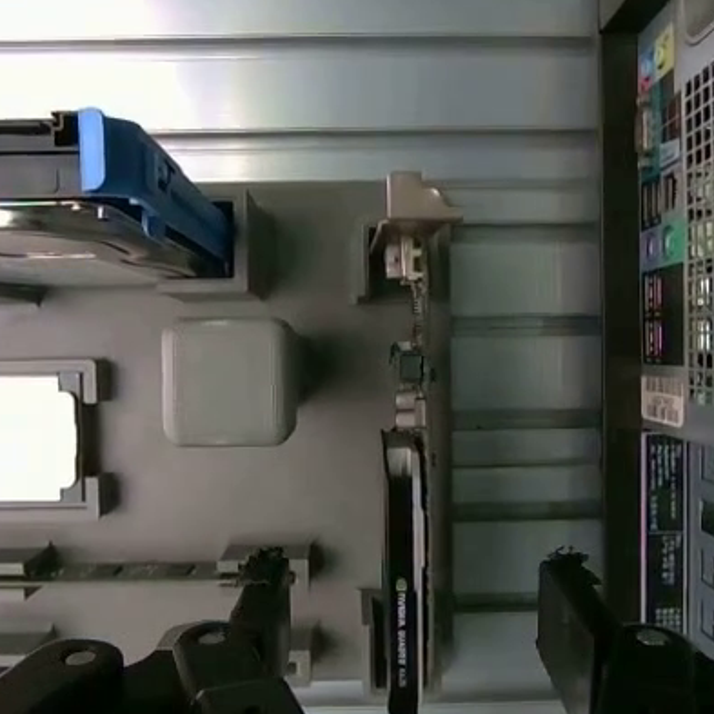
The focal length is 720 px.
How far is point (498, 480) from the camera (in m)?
0.31
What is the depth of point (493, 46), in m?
0.30
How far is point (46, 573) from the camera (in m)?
0.28
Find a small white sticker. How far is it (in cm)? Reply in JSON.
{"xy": [664, 393], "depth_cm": 26.6}
